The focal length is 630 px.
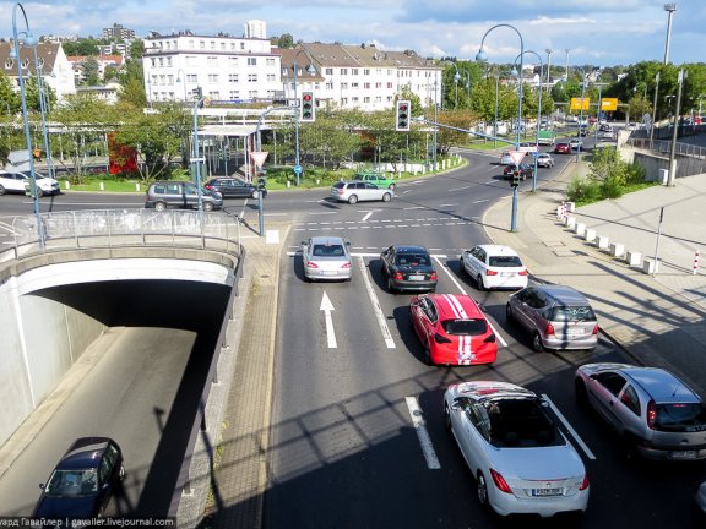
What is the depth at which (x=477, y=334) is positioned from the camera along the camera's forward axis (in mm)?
15609

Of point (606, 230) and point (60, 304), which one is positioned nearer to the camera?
point (60, 304)

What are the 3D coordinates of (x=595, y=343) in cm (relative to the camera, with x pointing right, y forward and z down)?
(648, 1694, 212)

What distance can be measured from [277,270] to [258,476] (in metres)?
14.3

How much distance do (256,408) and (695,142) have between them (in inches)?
2463

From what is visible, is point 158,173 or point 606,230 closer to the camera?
point 606,230

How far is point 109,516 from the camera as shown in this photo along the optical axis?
1567 centimetres

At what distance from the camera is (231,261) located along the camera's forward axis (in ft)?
73.2

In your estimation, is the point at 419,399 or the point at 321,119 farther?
the point at 321,119

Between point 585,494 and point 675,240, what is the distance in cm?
2406

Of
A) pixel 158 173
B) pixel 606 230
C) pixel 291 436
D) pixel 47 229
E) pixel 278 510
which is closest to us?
pixel 278 510

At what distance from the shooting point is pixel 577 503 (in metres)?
9.68

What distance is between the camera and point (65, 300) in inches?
993

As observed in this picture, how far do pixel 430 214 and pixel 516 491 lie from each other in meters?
28.3

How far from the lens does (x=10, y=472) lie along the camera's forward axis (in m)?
18.4

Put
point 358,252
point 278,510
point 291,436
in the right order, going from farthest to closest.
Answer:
point 358,252 → point 291,436 → point 278,510

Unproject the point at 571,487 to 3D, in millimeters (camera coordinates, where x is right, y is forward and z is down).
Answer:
(3348, 9682, 3424)

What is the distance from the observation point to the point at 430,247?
1149 inches

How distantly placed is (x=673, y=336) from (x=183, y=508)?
14.9 m

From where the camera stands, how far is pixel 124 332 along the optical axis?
30019mm

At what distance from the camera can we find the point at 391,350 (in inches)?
675

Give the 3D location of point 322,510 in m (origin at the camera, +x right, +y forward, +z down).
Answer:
(-0.49, 10.32, 4.02)

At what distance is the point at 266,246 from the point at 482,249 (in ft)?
33.7
